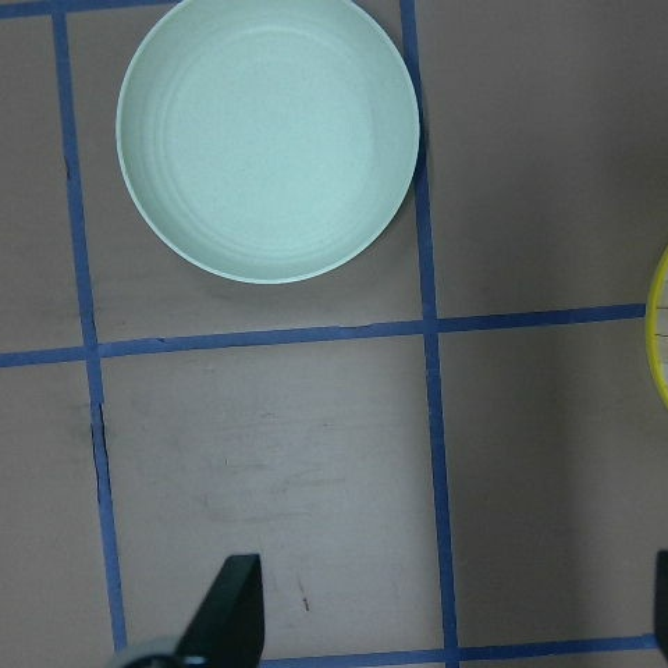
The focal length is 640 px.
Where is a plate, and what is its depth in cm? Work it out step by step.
Position in the image: (269, 117)
Edges: (117, 141), (418, 141)
Span in the image = 418 - 117 = 301 px
True span ≈ 20.0 cm
Distance from the camera = focal length · true span / span in the image = 640 · 20.0 / 301 = 42.5 cm
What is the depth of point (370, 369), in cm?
45.7
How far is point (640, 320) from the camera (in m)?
0.452
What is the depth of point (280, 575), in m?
0.467
